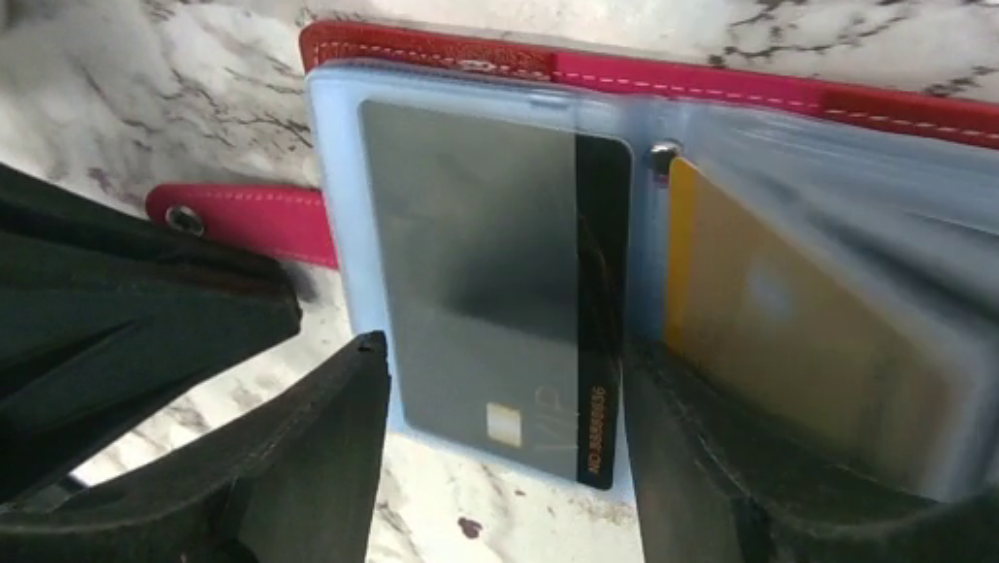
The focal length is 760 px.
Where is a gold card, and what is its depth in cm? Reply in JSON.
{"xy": [771, 313], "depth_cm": 12.2}
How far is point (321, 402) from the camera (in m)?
0.11
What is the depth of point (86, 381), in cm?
16.6
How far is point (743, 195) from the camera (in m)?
0.12
